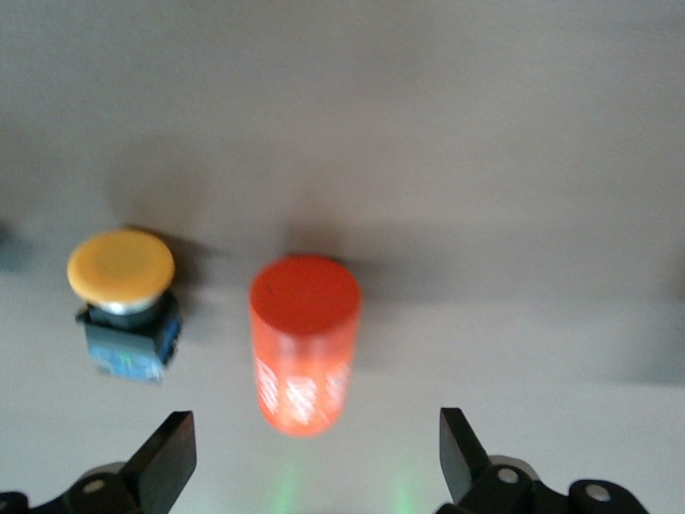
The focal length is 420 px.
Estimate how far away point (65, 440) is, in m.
0.338
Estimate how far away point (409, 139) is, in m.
0.146
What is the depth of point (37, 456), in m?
0.362
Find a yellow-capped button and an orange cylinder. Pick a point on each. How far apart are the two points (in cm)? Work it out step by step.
Yellow-capped button: at (120, 267), depth ≈ 16.9 cm
Orange cylinder: at (305, 299), depth ≈ 16.7 cm
Offset in the image plane ≈ 7.7 cm
Depth offset = 16.9 - 16.7 = 0.2 cm
Straight-line distance = √(offset in the image plane² + depth offset²) = √(7.7² + 0.2²) = 7.7 cm
